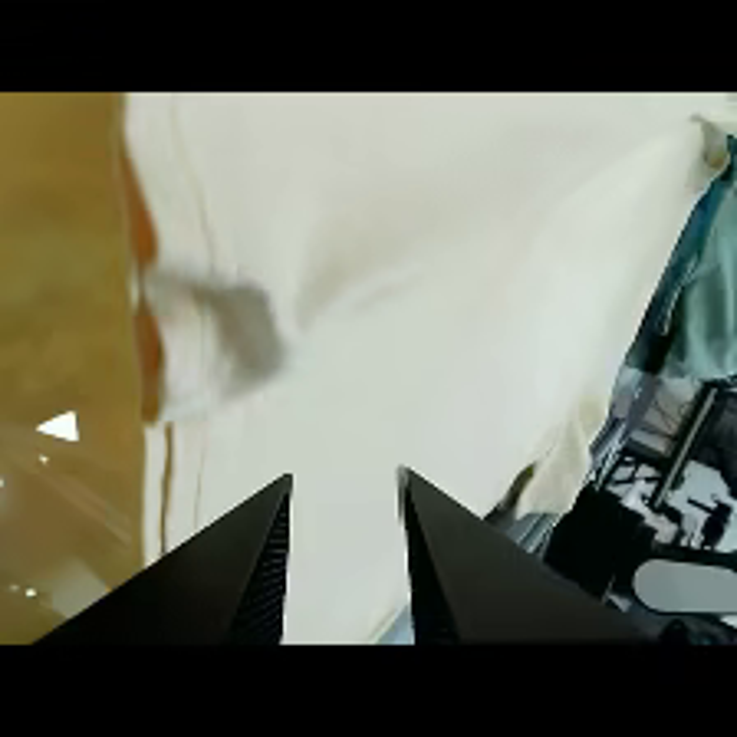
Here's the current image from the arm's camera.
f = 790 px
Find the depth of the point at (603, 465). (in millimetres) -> Around 948 mm.
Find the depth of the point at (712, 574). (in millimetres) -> Around 791 mm.
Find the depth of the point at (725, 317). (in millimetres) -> Around 932 mm.
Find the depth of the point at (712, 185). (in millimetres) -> Around 804 mm.
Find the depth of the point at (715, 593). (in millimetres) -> Around 791 mm.
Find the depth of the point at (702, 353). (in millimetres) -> Around 973 mm.
